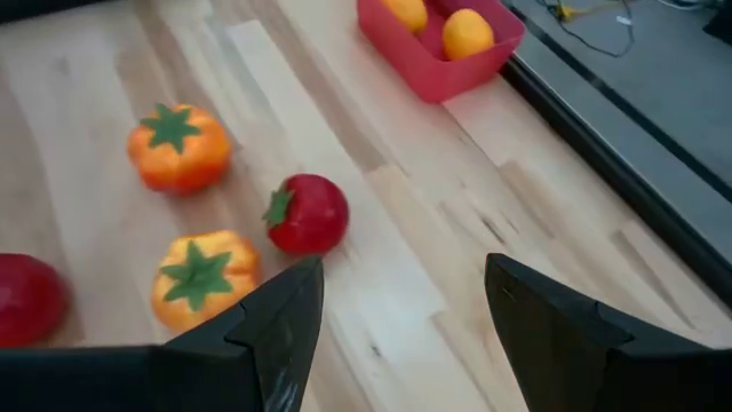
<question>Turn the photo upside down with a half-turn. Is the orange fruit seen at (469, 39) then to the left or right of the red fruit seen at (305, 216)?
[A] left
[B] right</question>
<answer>A</answer>
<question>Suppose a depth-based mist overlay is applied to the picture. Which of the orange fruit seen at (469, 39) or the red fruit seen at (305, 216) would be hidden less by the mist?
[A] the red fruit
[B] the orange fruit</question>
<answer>A</answer>
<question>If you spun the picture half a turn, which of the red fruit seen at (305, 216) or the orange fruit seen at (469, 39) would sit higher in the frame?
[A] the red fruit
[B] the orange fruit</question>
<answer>A</answer>
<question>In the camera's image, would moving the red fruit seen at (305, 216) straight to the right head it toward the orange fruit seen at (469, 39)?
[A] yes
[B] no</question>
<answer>A</answer>
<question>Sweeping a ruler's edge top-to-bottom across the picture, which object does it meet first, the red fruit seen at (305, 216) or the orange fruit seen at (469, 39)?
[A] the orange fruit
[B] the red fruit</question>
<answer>A</answer>
